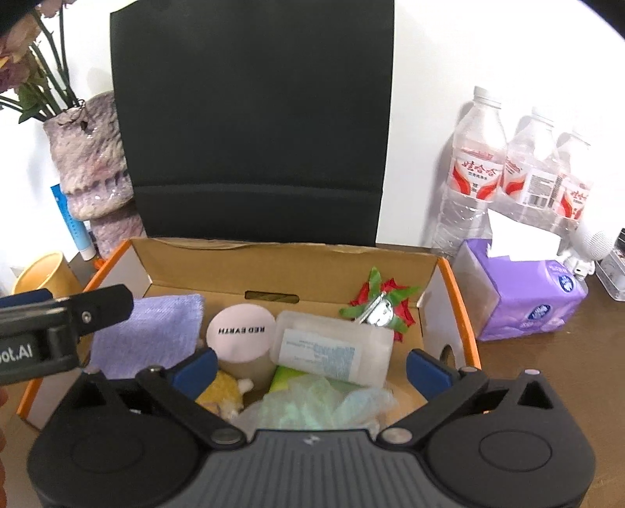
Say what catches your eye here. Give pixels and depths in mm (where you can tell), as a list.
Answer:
- metal clip [381,309]: 241 mm
- round pink-lidded jar [240,332]: 211 mm
- purple tissue pack [520,289]: 219 mm
- clear plastic case [336,348]
- purple cloth [152,332]: 176 mm

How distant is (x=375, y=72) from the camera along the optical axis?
6.10 inches

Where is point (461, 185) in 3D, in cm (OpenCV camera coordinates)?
(15.8, -10.3, 26.8)

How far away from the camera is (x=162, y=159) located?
22.7 centimetres

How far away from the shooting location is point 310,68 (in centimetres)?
16.2

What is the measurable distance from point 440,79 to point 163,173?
302 millimetres

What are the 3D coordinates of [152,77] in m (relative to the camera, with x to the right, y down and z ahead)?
(-0.136, -0.174, 0.173)

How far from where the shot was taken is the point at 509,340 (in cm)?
25.4

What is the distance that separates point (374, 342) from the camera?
7.41 inches

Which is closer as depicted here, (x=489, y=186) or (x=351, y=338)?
(x=351, y=338)

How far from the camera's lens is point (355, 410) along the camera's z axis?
15.6 cm

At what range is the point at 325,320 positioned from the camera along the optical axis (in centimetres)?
20.1

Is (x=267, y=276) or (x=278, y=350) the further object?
(x=267, y=276)

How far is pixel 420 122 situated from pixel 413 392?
0.918 feet

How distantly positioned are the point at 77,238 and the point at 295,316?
0.399 meters

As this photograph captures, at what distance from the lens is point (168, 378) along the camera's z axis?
0.289ft

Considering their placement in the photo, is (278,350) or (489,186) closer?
(278,350)

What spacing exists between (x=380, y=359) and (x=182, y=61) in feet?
0.891
